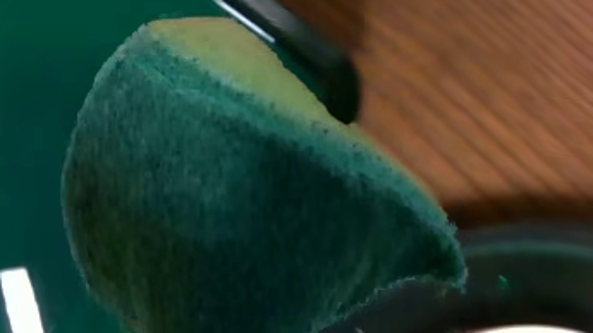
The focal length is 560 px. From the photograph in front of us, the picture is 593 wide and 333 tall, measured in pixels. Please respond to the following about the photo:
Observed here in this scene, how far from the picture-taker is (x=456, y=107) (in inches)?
11.85

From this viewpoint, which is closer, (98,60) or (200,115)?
(200,115)

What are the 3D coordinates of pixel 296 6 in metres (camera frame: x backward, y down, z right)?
(-0.280, -0.079, -0.001)

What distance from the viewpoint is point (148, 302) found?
7.7 centimetres

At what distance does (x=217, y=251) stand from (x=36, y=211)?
221 mm

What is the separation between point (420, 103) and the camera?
297 mm

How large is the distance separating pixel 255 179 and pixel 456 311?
0.845 ft

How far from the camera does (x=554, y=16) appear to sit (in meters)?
0.306

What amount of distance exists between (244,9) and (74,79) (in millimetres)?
88

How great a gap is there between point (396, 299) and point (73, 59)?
0.667 ft

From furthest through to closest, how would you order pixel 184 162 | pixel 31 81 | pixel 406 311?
pixel 406 311, pixel 31 81, pixel 184 162

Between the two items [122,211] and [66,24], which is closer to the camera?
[122,211]

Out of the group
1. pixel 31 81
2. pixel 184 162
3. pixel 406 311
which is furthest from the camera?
pixel 406 311

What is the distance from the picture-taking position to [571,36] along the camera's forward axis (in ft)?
1.015

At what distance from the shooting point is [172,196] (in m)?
0.075

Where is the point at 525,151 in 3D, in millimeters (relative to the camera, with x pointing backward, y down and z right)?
(-310, -7, 115)

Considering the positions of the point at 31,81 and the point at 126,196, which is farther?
the point at 31,81

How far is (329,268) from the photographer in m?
0.078

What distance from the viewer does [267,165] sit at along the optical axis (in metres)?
0.076

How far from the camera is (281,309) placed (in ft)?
0.250

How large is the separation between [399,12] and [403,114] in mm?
50

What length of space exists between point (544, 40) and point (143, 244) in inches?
11.08

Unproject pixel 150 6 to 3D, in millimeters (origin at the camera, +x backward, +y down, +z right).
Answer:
(-263, -77, -70)
